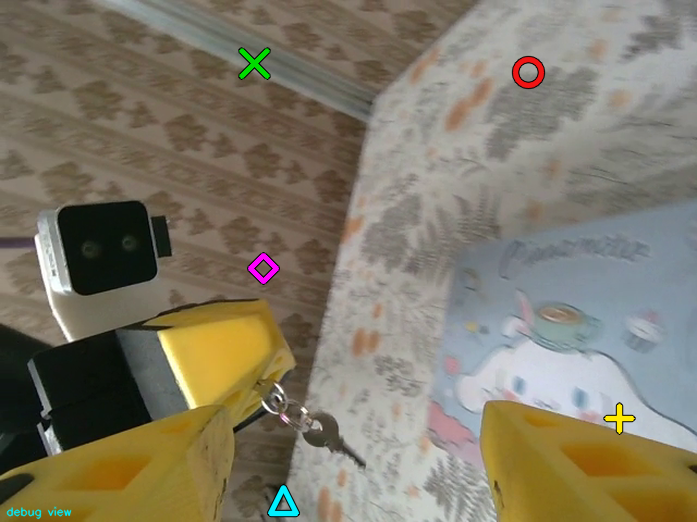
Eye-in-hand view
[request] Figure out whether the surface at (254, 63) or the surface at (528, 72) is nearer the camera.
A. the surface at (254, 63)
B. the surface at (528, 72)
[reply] B
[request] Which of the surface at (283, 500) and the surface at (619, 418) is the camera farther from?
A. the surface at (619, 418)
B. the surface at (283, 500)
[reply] B
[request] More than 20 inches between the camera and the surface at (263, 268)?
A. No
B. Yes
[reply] B
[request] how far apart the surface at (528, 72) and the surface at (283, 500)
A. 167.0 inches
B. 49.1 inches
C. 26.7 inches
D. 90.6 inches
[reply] C
